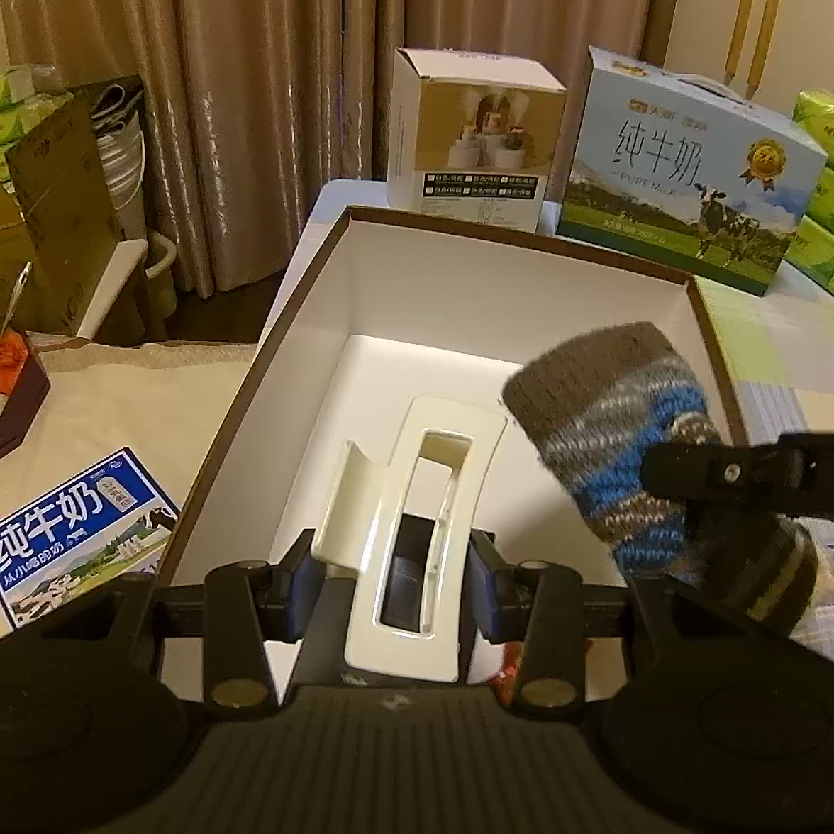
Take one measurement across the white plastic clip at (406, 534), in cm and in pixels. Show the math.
True size ≈ 3.9 cm
Edges: (322, 518), (466, 546)
Size in the image = sqrt((466 - 322)^2 + (546 - 518)^2) = 147 px
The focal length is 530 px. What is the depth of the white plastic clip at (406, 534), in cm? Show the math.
Distance from the camera = focal length * true size / size in the image = 530 * 3.9 / 147 = 14.1 cm
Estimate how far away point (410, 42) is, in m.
1.085
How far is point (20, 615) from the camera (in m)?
0.386
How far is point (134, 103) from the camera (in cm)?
102.6
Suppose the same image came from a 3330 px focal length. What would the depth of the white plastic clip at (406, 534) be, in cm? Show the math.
Distance from the camera = focal length * true size / size in the image = 3330 * 3.9 / 147 = 88.3 cm
